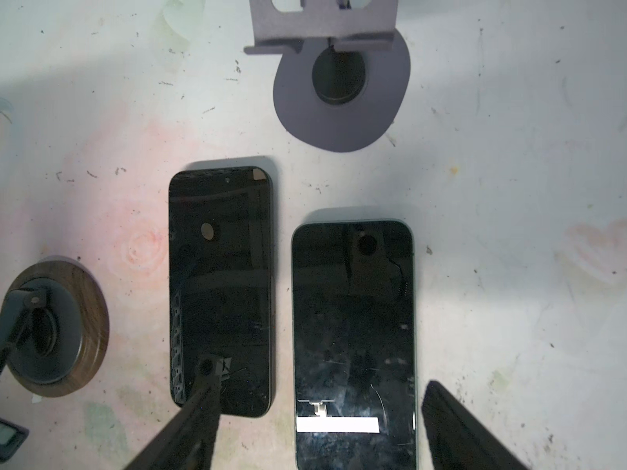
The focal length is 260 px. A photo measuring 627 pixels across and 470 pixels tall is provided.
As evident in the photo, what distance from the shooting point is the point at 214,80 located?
0.188 m

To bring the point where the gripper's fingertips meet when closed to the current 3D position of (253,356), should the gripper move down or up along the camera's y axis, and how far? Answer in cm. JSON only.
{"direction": "down", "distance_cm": 1.9}

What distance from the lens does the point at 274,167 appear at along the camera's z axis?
17.7cm

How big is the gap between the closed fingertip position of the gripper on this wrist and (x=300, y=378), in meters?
0.074

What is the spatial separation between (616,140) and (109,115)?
32.5cm

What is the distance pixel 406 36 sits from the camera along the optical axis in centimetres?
16.6

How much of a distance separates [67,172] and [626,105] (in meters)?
0.364

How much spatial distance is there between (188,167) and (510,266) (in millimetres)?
213

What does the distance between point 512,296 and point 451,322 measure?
0.116ft

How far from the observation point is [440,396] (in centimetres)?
8.3

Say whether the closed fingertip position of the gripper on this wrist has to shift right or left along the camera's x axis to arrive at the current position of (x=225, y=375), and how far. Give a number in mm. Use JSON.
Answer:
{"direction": "left", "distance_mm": 57}

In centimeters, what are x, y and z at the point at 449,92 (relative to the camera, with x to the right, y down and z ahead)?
(8.1, -7.9, 16.0)

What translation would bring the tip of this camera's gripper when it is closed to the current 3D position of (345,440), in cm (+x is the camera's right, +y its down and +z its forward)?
(1.8, 6.1, 6.1)

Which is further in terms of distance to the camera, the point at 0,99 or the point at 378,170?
the point at 0,99

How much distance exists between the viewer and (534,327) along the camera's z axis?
0.145m

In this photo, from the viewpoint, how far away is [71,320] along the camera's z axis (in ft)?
0.615

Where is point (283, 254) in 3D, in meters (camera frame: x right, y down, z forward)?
(-0.020, 0.012, 0.173)

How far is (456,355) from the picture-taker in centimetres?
15.2

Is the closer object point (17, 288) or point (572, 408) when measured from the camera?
point (572, 408)

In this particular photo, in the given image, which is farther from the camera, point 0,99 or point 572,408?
point 0,99

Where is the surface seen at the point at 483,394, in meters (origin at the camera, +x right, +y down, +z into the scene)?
(0.097, 0.085, 0.148)

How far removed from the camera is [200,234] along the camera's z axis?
6.87 inches

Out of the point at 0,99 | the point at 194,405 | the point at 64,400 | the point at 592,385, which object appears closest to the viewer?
the point at 194,405

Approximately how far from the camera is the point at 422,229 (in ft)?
0.522

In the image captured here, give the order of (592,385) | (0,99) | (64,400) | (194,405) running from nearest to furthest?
(194,405) → (592,385) → (64,400) → (0,99)

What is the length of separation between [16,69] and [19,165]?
0.074 metres

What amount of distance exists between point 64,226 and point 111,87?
0.106 meters
